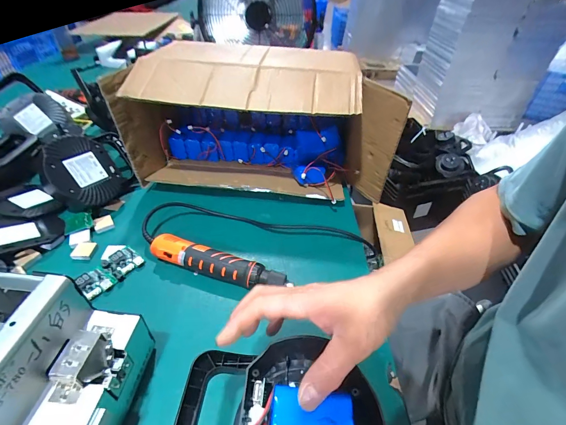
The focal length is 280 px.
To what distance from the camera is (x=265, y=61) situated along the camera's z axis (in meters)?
0.544

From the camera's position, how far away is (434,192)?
4.502 ft

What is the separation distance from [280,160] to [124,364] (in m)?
0.504

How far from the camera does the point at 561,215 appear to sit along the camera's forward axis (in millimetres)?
232

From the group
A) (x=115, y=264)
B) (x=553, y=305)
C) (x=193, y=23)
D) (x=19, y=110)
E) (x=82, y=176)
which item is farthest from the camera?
(x=193, y=23)

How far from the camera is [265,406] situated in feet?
0.747

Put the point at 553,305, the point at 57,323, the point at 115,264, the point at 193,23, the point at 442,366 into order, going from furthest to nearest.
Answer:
the point at 193,23, the point at 115,264, the point at 442,366, the point at 57,323, the point at 553,305

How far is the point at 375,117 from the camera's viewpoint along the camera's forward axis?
0.509m

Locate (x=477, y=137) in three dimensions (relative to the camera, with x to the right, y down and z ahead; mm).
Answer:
(1556, -600, 2283)

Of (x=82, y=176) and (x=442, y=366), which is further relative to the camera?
(x=82, y=176)

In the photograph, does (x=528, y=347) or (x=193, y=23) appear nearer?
(x=528, y=347)

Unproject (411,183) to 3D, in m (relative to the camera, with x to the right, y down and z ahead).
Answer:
(0.622, -0.141, 1.373)

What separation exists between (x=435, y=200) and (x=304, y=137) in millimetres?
1152

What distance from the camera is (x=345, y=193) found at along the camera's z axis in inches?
25.35

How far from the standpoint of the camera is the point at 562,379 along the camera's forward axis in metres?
0.226

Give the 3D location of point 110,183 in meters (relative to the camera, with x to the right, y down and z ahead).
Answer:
(-0.351, -0.058, 0.580)

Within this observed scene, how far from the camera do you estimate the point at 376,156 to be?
0.555 meters

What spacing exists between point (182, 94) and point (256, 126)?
19.8 cm

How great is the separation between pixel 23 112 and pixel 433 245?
0.946 m

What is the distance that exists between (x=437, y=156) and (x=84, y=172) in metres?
1.511

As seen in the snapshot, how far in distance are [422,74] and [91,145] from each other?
2.488 m

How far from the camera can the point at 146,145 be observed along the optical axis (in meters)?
0.622

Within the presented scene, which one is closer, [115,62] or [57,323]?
[57,323]
